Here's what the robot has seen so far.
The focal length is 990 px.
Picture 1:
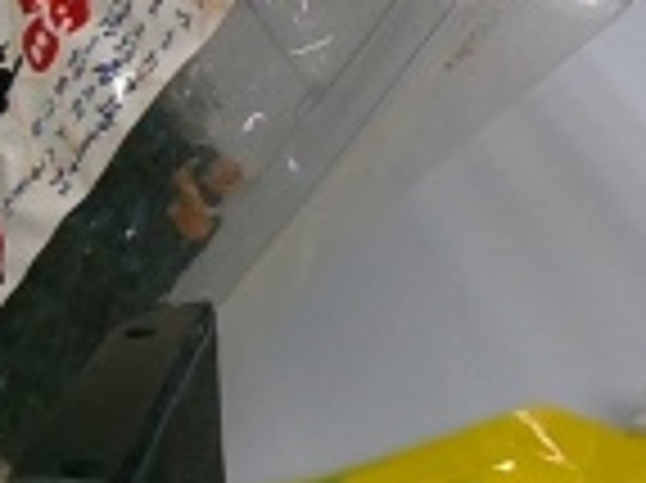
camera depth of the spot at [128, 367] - 8.9 cm
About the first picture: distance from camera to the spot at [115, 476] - 6.9 cm
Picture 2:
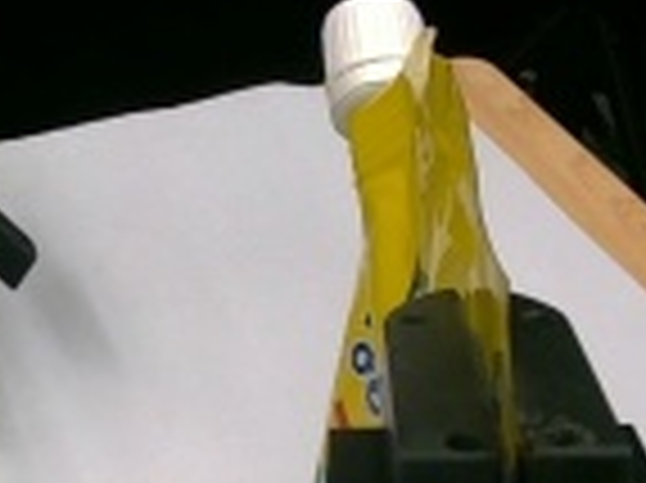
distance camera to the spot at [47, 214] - 57.6 cm
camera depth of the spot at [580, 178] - 66.4 cm
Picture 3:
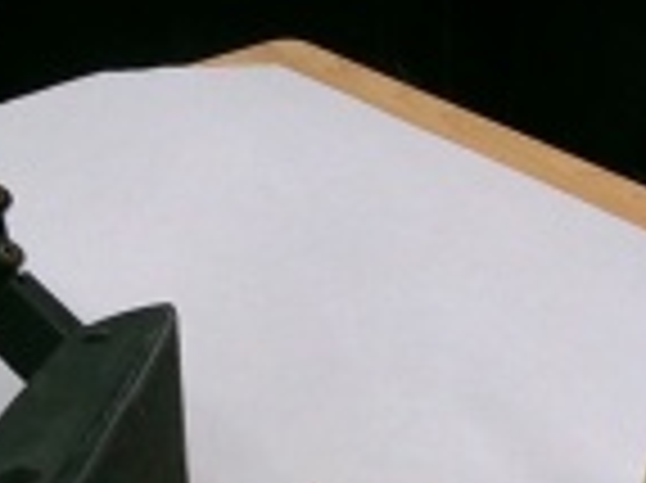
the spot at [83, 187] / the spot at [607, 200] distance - 30.6 cm
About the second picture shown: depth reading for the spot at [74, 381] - 48.2 cm
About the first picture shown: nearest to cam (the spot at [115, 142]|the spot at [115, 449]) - The spot at [115, 449]
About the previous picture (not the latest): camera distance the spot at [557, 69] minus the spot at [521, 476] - 164.2 cm
